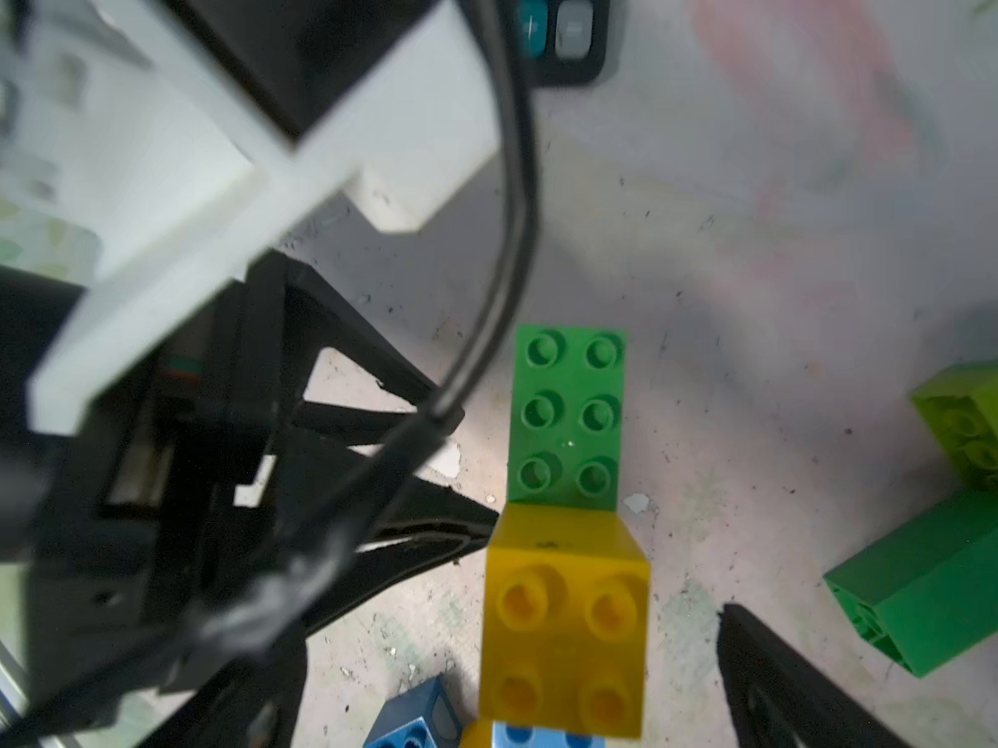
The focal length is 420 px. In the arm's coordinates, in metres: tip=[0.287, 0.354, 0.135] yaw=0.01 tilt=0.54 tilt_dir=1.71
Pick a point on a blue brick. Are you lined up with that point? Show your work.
Blue brick: at (417, 720)
Spot straight below the gripper: (503, 628)
Gap right in the picture ≈ -0.045 m
Gap up in the picture ≈ -0.082 m
Picture right, in the arm's axes = (cos(yaw), sin(yaw)) = (cos(0.01), sin(0.01)) = (1.000, 0.010)
Picture up, in the arm's axes = (-sin(yaw), cos(yaw)) = (-0.010, 1.000)
Move = gap right · picture right + gap up · picture up = -0.045 · (1.000, 0.010) + (-0.082) · (-0.010, 1.000) = (-0.044, -0.082) m
Goal = tip + move = (0.287, 0.354) + (-0.044, -0.082) = (0.243, 0.272) m
Distance to move = √((-0.044)² + (-0.082)²) = 0.093 m
Lined up (within 0.02 m)? 0.093 ≥ 0.02, so no
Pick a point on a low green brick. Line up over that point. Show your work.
Low green brick: at (987, 419)
Spot straight below the gripper: (503, 628)
Gap right in the picture ≈ 0.192 m
Gap up in the picture ≈ 0.045 m
Picture right, in the arm's axes = (cos(yaw), sin(yaw)) = (cos(0.01), sin(0.01)) = (1.000, 0.010)
Picture up, in the arm's axes = (-sin(yaw), cos(yaw)) = (-0.010, 1.000)
Move = gap right · picture right + gap up · picture up = 0.192 · (1.000, 0.010) + 0.045 · (-0.010, 1.000) = (0.192, 0.047) m
Goal = tip + move = (0.287, 0.354) + (0.192, 0.047) = (0.479, 0.401) m
Distance to move = √(0.192² + 0.047²) = 0.198 m
Lined up to begin with (within 0.02 m)? 0.198 ≥ 0.02, so no
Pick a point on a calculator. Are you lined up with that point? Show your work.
Calculator: at (563, 27)
Spot straight below the gripper: (503, 628)
Gap right in the picture ≈ 0.021 m
Gap up in the picture ≈ 0.223 m
Picture right, in the arm's axes = (cos(yaw), sin(yaw)) = (cos(0.01), sin(0.01)) = (1.000, 0.010)
Picture up, in the arm's axes = (-sin(yaw), cos(yaw)) = (-0.010, 1.000)
Move = gap right · picture right + gap up · picture up = 0.021 · (1.000, 0.010) + 0.223 · (-0.010, 1.000) = (0.019, 0.223) m
Goal = tip + move = (0.287, 0.354) + (0.019, 0.223) = (0.306, 0.577) m
Distance to move = √(0.019² + 0.223²) = 0.224 m
Lined up (within 0.02 m)? 0.224 ≥ 0.02, so no
